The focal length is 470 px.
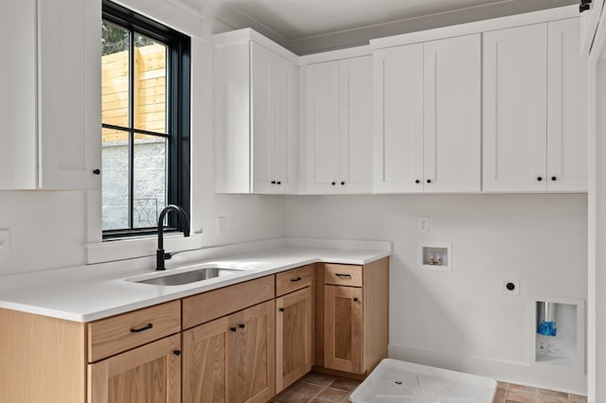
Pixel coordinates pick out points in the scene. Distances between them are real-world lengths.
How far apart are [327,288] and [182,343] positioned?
51.5 inches

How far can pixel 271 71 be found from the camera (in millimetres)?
3234

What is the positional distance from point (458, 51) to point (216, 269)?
2026mm

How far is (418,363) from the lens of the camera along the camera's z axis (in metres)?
3.43

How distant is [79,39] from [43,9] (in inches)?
6.7

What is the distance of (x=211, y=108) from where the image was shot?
313 cm

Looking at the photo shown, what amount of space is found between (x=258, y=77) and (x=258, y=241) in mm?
1232

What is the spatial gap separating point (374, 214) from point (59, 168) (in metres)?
2.31

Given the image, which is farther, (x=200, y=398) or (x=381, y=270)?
(x=381, y=270)

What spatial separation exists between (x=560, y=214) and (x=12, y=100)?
9.98 ft

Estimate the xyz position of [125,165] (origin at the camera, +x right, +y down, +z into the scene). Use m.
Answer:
(-1.00, -0.21, 2.65)

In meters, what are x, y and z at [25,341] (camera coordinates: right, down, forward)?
(-1.06, 0.53, 1.80)

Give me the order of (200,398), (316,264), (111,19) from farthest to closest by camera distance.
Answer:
(316,264)
(111,19)
(200,398)

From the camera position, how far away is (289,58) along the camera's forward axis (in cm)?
346

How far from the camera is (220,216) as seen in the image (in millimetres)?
3223

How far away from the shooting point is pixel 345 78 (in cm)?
342

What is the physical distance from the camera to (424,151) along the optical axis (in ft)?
10.1

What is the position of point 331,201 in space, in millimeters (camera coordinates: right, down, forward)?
(231, 4, 3771)

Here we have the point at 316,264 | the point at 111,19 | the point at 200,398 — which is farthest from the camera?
the point at 316,264

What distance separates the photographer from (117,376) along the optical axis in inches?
68.6

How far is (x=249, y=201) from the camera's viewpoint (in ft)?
11.6

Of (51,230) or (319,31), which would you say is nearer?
(51,230)
